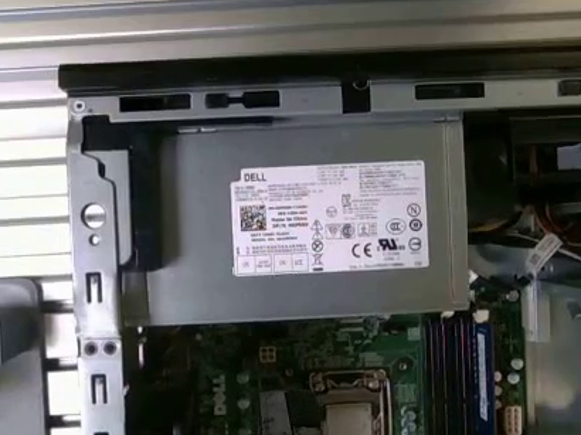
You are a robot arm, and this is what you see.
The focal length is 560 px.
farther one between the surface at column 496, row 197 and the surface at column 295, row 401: surface at column 496, row 197
